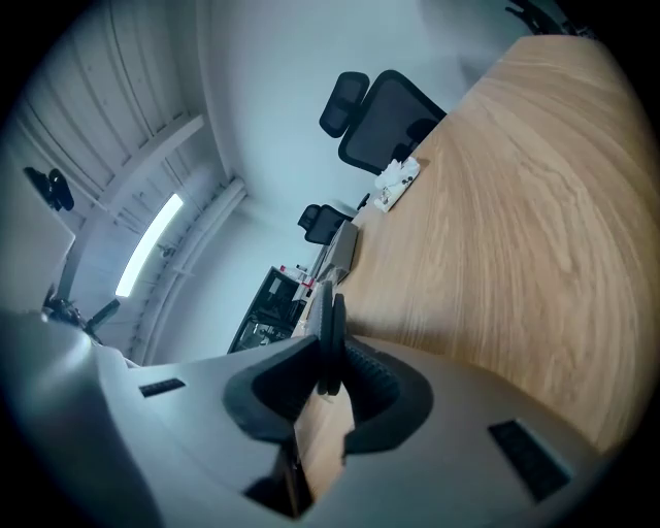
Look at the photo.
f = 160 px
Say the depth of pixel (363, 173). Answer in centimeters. 138.1 cm from the camera.
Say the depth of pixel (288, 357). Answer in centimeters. 7.3 cm from the camera.
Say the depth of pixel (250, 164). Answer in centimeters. 181.2 cm from the camera.
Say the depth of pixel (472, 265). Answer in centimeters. 11.5 cm from the camera.
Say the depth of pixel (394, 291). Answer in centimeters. 21.8 cm from the camera.
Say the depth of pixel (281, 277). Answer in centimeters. 288.4 cm from the camera.
